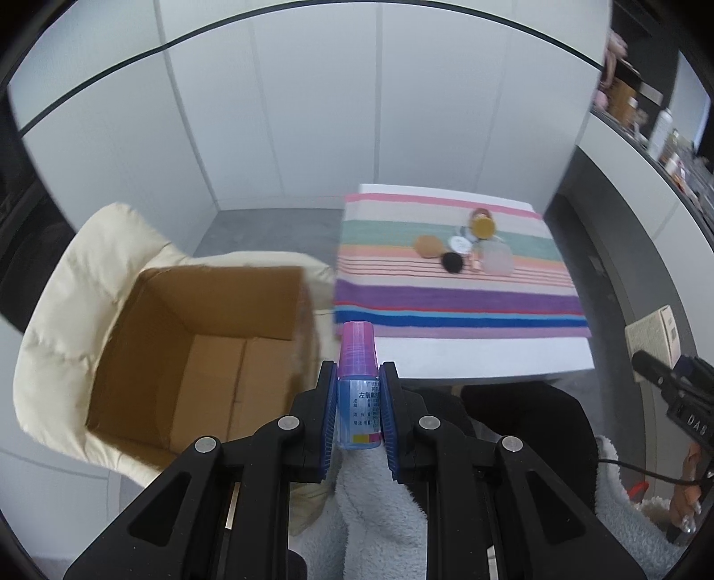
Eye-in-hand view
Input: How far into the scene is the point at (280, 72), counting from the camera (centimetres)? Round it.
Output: roughly 74 centimetres
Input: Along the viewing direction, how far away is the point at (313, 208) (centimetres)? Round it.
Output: roughly 135 centimetres
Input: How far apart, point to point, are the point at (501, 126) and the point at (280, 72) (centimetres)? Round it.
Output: roughly 89 centimetres
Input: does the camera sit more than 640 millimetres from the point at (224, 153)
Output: yes
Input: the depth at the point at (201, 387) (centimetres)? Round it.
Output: roughly 46 centimetres
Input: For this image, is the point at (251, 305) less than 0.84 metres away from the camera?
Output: yes
